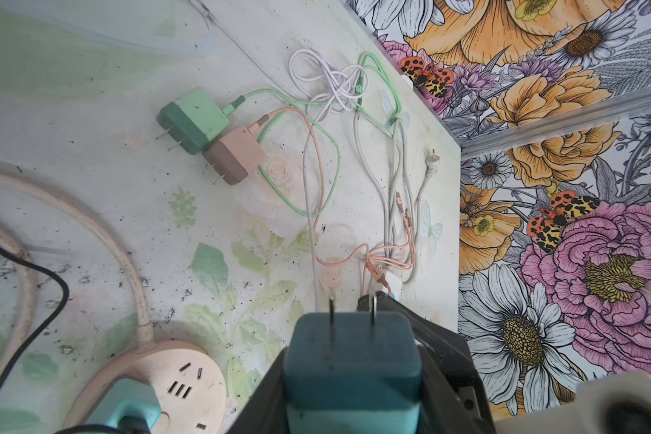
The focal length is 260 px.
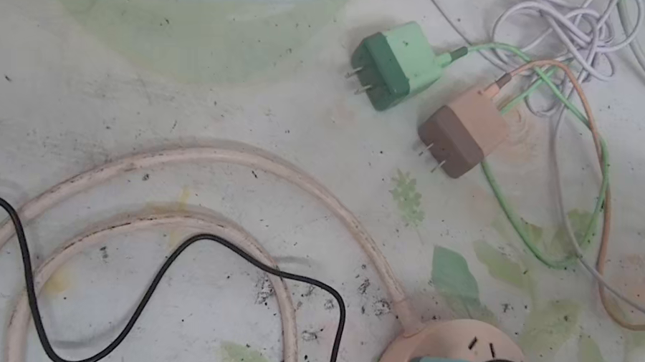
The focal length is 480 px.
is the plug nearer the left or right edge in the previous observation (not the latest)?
left
